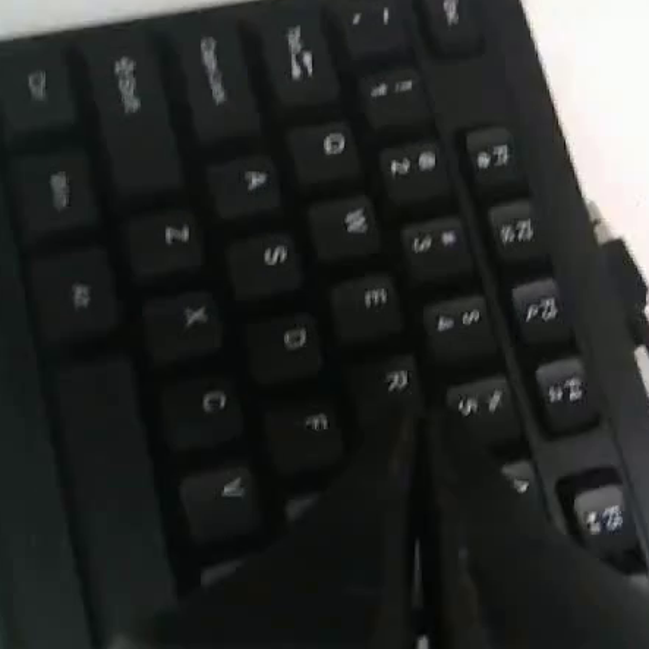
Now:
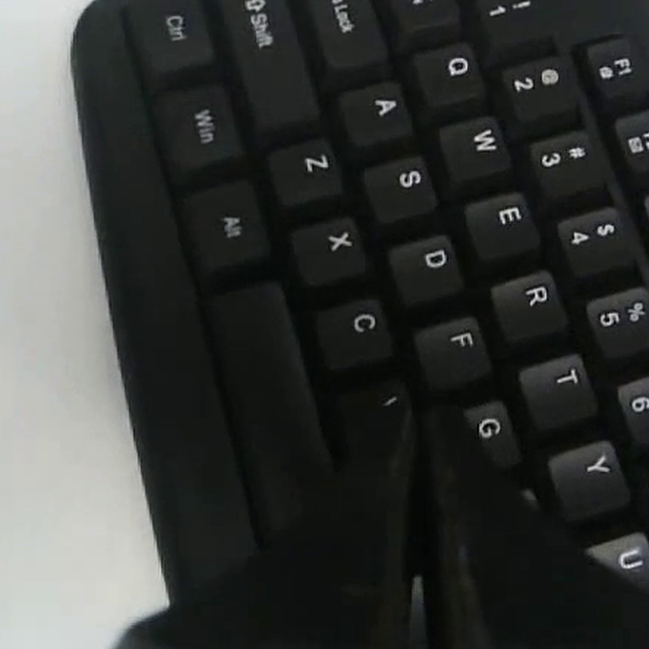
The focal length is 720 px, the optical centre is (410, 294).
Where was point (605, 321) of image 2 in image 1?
[463, 409]
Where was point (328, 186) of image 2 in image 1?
[188, 258]
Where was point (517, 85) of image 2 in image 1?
[393, 167]
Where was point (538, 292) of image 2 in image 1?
[398, 377]
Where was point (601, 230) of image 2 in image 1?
[466, 317]
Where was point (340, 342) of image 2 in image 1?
[186, 421]
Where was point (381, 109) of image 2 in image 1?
[250, 183]
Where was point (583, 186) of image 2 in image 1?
[453, 271]
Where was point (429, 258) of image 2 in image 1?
[289, 337]
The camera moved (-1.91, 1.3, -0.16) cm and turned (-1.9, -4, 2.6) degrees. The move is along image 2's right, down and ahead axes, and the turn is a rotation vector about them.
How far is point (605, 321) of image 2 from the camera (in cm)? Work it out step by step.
Same point in image 1: (463, 409)
Lens distortion: small
With the camera's turn undone = (463, 409) rotated by (1.9, 4, -2.6) degrees = (518, 382)
Shift in x = 518 − 605 = -87 px
Pixels from centre = 518 − 410 = 108 px
Depth = (focal length × move right − pixels from centre × move ahead) ÷ shift = (720 × (-1.91) − 108 × (-0.16)) ÷ (-87) = (-1375.2 − (-17.28)) ÷ (-87) = -1357.92 ÷ (-87) = 15.6 cm
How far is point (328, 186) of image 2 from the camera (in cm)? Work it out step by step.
Same point in image 1: (188, 258)
Lens distortion: small
With the camera's turn undone = (188, 258) rotated by (1.9, 4, -2.6) degrees = (240, 244)
Shift in x = 240 − 328 = -88 px
Pixels from centre = 240 − 410 = -170 px
Depth = (focal length × move right − pixels from centre × move ahead) ÷ shift = (720 × (-1.91) − (-170) × (-0.16)) ÷ (-88) = (-1375.2 − 27.2) ÷ (-88) = -1402.4 ÷ (-88) = 15.9 cm
